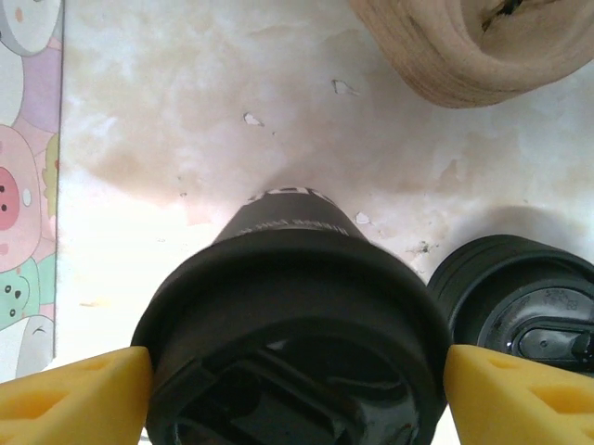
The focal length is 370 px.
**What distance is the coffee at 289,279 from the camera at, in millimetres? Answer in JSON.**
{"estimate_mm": 83}

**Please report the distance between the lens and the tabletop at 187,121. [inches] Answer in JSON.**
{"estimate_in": 7.8}

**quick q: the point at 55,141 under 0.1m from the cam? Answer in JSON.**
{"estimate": false}

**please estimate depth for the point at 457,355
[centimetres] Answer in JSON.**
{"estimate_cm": 8.7}

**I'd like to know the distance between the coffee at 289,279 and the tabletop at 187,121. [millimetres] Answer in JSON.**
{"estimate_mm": 146}

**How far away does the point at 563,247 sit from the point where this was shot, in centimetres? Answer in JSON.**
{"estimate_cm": 21.1}

